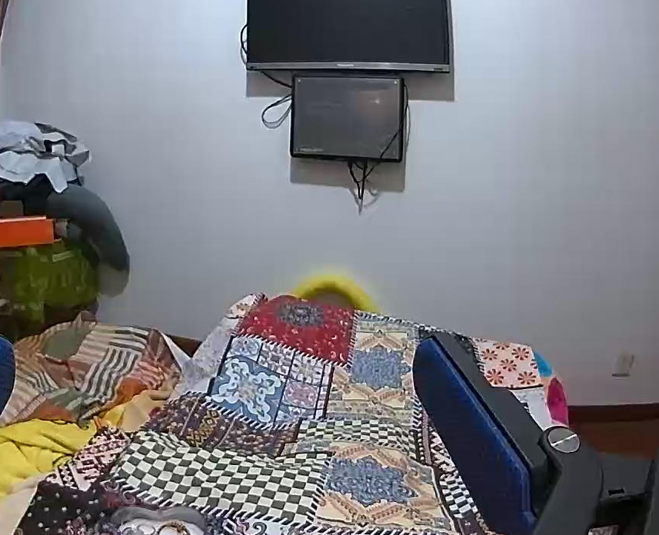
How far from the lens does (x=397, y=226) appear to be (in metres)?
1.691

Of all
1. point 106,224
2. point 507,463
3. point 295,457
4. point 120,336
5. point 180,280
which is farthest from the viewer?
point 180,280

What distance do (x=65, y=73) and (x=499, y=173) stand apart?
1.850 meters

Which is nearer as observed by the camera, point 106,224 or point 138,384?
point 138,384

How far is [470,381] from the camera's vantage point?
0.366 ft

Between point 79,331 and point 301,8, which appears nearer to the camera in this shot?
point 79,331

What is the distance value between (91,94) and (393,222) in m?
1.359

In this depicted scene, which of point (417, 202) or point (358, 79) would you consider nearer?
point (358, 79)

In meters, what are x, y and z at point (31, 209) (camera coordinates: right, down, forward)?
(-1.083, -0.195, 1.487)

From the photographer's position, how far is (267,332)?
969 mm

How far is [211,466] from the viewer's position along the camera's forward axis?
55.8 centimetres

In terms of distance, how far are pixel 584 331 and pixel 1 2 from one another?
2.971 metres

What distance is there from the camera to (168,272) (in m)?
1.880

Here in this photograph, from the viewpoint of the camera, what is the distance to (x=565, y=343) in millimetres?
1690

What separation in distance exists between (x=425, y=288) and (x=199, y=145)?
1009mm

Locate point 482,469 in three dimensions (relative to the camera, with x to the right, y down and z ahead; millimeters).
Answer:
(37, 46, 99)

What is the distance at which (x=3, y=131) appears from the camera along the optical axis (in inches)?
60.33

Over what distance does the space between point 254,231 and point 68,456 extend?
1.256 m

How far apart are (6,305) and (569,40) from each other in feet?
7.681

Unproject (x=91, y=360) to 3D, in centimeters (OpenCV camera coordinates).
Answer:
(-62.8, 26.9, 116.4)

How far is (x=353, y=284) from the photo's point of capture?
1770 mm

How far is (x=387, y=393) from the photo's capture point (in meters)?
0.886

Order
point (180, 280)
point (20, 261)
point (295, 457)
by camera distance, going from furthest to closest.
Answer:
point (180, 280), point (20, 261), point (295, 457)
